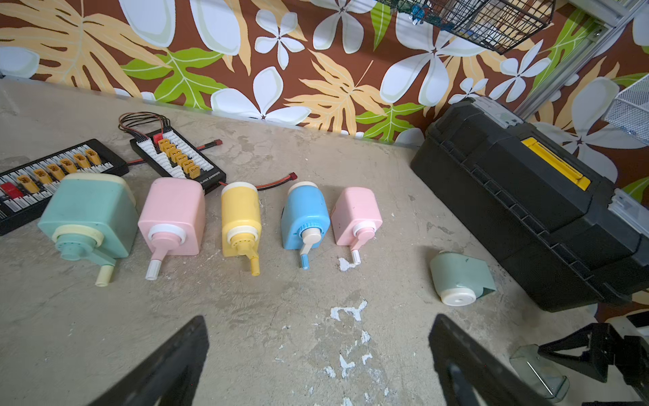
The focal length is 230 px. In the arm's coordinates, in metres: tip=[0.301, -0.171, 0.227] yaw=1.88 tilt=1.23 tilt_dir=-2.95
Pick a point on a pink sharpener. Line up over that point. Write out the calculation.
Pink sharpener: at (357, 220)
Going straight down, the gripper lands at: (260, 384)
Error right in the image ≈ 0.098 m
Error up in the image ≈ 0.173 m
Image right, in the arm's axes = (cos(yaw), sin(yaw)) = (cos(1.88), sin(1.88)) = (-0.304, 0.953)
Image up, in the arm's axes = (-sin(yaw), cos(yaw)) = (-0.953, -0.304)
Move = error right · image right + error up · image up = 0.098 · (-0.304, 0.953) + 0.173 · (-0.953, -0.304) = (-0.195, 0.041) m
New position = tip + move = (0.301, -0.171) + (-0.195, 0.041) = (0.106, -0.130) m
Distance to move = √((-0.195)² + 0.041²) = 0.199 m
Lined up before the move (within 0.02 m)? 0.199 ≥ 0.02, so no
